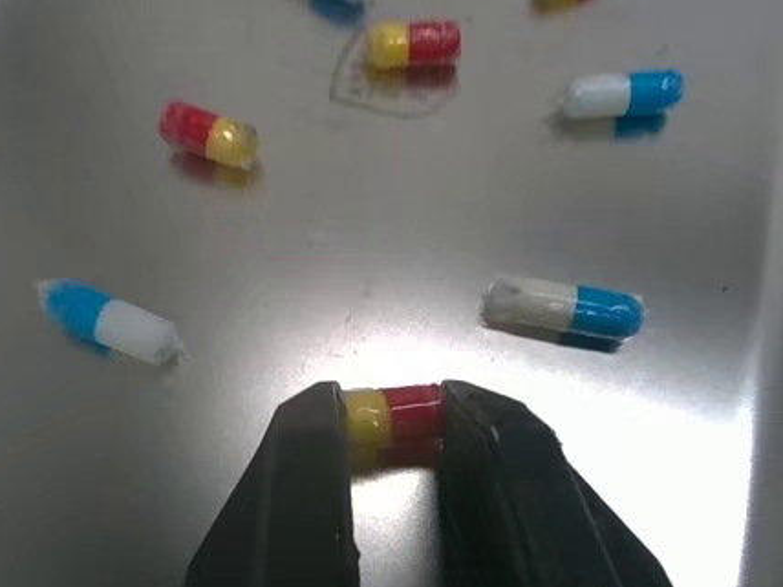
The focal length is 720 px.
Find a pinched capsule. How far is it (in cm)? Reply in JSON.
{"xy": [229, 143], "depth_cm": 12.6}
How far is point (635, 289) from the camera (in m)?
0.117
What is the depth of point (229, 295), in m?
0.118
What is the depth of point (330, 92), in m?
0.136
